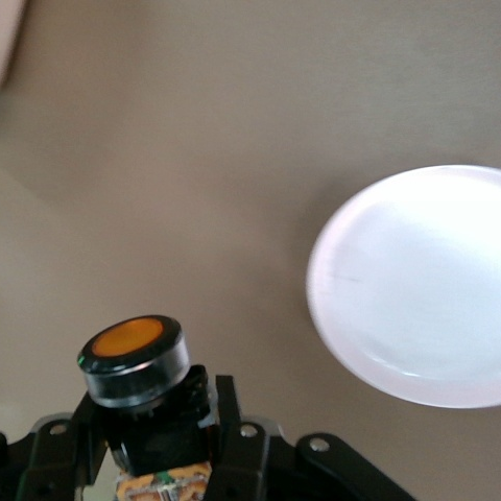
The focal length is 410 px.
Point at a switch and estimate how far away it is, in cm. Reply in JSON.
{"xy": [136, 366], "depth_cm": 11.9}
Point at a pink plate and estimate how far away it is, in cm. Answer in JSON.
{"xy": [426, 283], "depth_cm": 30.8}
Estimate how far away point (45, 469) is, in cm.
9.6
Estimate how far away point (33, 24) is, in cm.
41.9
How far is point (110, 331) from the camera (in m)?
0.14
